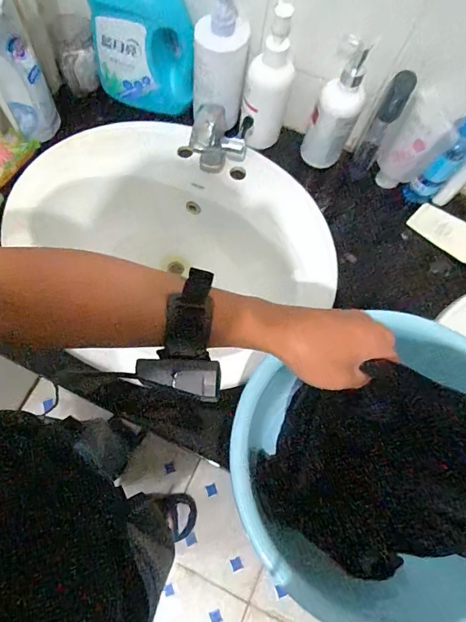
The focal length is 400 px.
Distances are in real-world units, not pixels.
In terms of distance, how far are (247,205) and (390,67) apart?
0.880ft

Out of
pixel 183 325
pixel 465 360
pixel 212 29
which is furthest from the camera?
pixel 212 29

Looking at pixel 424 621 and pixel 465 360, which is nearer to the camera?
pixel 424 621

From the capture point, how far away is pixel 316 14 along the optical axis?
21.83 inches

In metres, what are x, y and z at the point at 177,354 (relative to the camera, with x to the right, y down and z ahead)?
(-0.046, 0.035, 0.318)

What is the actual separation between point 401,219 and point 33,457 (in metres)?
0.66

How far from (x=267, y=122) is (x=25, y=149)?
0.41 metres

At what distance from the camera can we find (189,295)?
316mm

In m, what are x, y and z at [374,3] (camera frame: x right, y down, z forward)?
(0.172, -0.383, 0.528)

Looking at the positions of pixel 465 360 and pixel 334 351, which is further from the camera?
pixel 465 360

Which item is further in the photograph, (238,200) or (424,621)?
(238,200)

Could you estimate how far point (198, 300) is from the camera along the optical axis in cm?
31.2

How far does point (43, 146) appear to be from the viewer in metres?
0.67

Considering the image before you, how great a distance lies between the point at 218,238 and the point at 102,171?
230 mm

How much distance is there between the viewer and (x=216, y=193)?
0.69 meters

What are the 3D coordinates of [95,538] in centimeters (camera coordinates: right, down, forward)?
(-14.1, 23.0, 39.2)

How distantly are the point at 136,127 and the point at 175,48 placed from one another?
0.14 m

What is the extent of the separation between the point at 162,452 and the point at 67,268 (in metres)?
1.03

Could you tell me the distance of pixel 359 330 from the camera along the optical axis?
1.131 feet

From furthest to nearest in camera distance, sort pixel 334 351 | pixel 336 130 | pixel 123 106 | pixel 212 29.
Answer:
pixel 123 106
pixel 336 130
pixel 212 29
pixel 334 351

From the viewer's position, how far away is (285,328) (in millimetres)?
329

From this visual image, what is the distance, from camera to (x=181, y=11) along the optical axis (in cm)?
55.7

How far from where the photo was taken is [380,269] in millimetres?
746
